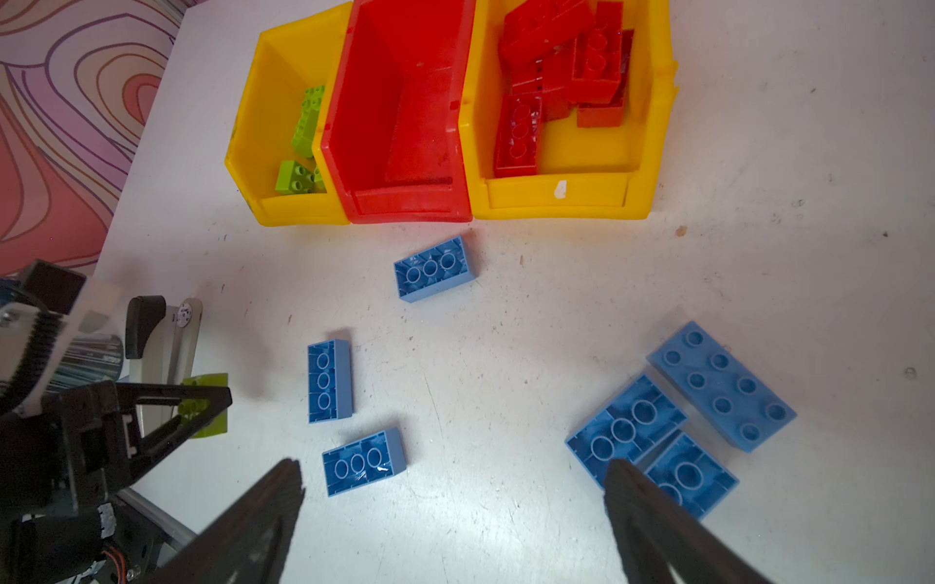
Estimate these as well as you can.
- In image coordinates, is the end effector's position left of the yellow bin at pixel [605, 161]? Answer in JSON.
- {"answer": true}
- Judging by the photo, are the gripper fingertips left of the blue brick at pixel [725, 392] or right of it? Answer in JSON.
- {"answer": "left"}
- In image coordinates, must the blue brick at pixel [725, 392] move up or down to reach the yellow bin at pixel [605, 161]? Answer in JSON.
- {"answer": "up"}
